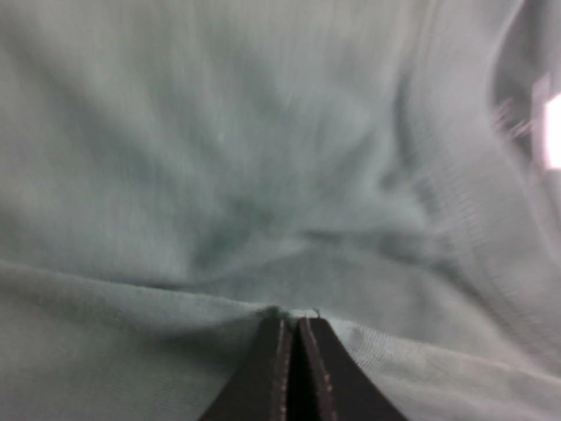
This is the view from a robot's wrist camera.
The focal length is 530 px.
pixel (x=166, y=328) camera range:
0.14 meters
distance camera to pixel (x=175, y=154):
0.14 meters
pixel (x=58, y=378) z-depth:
0.14 meters
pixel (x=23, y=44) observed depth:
0.14 meters
